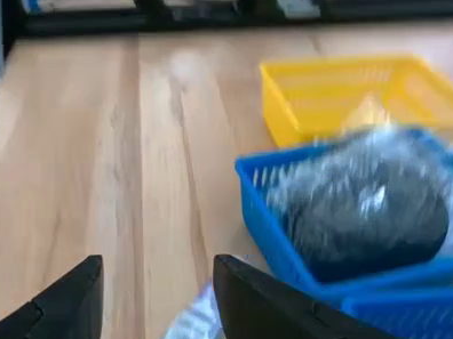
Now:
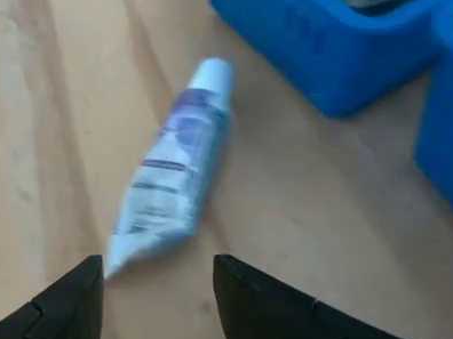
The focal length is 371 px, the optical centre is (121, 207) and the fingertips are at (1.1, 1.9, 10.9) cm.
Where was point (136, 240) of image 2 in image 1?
out of view
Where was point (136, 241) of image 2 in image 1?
out of view
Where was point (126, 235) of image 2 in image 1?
out of view
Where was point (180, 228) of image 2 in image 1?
out of view
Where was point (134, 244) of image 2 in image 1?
out of view
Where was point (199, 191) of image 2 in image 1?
[216, 336]
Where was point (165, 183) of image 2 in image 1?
[199, 328]
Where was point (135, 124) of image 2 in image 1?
[184, 284]
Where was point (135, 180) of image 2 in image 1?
[180, 318]
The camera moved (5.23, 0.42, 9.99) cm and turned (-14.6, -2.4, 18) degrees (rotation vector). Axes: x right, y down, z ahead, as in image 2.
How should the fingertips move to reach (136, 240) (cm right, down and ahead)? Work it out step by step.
Match in image 1: out of view, so can't triangulate
Estimated depth ≈ 13.3 cm
Right of the camera = (x − centre x) × depth ÷ focal length = (136 − 121) × 13.3 ÷ 371 = 0.5 cm
Down from the camera = (y − centre y) × depth ÷ focal length = (240 − 207) × 13.3 ÷ 371 = 1.2 cm
Offset = (right, down, depth) − fingertips = (0.5, 1.2, 13.3) − (1.1, 1.9, 10.9) = (-0.6, -0.7, 2.4) cm
If I closed now, would that point be between the fingertips? no
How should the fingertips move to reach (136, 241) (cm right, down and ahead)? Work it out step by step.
Match in image 1: out of view, so can't triangulate
Estimated depth ≈ 13.3 cm
Right of the camera = (x − centre x) × depth ÷ focal length = (136 − 121) × 13.3 ÷ 371 = 0.5 cm
Down from the camera = (y − centre y) × depth ÷ focal length = (241 − 207) × 13.3 ÷ 371 = 1.2 cm
Offset = (right, down, depth) − fingertips = (0.5, 1.2, 13.3) − (1.1, 1.9, 10.9) = (-0.6, -0.7, 2.4) cm
If I closed now, would that point be between the fingertips? no
